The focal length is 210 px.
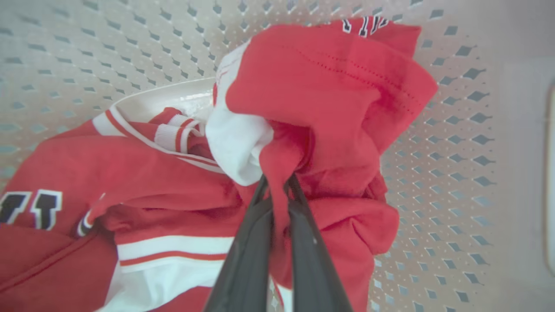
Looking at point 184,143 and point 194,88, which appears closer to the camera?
point 184,143

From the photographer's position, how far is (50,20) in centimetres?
9.6

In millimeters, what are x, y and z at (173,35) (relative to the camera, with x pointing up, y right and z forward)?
(91, -73, 144)

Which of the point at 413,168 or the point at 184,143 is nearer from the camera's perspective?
the point at 184,143

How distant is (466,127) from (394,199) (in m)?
0.09

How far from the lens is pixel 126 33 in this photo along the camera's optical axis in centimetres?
12.8

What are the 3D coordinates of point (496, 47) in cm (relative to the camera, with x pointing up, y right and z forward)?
(6.3, 11.7, 10.5)

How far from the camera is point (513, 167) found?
11.1cm

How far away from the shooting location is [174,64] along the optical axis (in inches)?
7.00

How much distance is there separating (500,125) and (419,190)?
0.07 m

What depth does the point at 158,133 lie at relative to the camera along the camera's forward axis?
0.489 ft

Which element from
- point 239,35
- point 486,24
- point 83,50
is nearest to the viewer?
point 486,24

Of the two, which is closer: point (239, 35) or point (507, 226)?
point (507, 226)

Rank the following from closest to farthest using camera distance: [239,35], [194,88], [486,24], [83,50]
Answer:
[486,24]
[83,50]
[239,35]
[194,88]

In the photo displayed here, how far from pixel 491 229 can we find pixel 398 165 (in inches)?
3.11

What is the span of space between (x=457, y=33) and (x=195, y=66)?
19.4 centimetres

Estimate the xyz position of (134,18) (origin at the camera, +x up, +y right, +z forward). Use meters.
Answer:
(0.086, -0.084, 0.118)

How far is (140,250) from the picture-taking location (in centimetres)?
12.5

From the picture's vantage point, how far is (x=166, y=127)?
0.15 meters

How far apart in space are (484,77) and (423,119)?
45 mm

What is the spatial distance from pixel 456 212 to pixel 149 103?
0.855 feet

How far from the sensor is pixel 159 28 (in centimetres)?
13.3

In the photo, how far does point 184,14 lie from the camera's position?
128mm
